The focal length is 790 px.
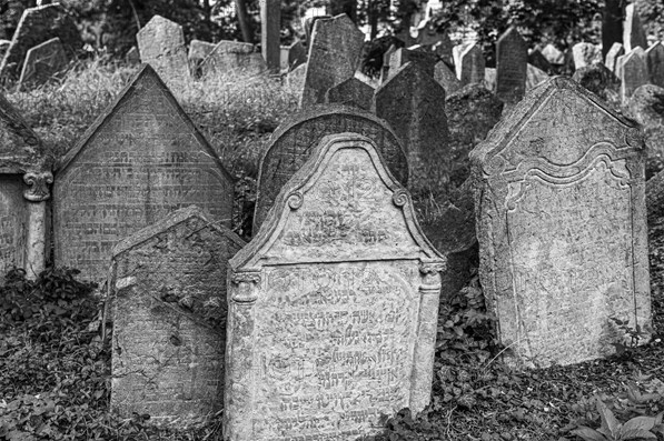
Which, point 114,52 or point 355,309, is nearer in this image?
point 355,309

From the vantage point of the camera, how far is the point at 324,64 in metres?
11.0

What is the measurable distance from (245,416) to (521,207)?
7.13ft

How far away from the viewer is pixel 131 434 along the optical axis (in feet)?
14.3

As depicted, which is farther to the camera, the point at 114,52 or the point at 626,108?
the point at 114,52

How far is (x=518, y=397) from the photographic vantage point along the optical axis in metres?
4.88

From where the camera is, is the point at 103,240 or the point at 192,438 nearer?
the point at 192,438

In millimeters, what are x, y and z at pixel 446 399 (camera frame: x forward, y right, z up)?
(4710, 682, -1066)

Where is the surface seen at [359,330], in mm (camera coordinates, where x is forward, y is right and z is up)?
(4398, 155, -612)

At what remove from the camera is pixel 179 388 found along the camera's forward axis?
14.9 ft

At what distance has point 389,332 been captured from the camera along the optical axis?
448 cm

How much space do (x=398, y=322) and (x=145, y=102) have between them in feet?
9.82

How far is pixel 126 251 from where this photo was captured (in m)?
4.43

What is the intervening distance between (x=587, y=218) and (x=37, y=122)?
658 cm

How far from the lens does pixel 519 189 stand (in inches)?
198

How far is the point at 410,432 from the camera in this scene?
14.4 ft

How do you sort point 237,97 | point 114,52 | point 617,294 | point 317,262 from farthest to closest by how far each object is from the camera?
point 114,52, point 237,97, point 617,294, point 317,262

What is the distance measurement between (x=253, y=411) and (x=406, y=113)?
4480mm

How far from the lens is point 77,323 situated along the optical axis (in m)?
5.55

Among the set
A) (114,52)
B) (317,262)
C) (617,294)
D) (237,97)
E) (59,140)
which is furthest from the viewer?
(114,52)

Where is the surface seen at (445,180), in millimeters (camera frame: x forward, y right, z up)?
(8179, 1173, 414)

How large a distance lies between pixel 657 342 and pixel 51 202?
4.65 m

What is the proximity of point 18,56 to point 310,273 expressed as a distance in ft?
37.6
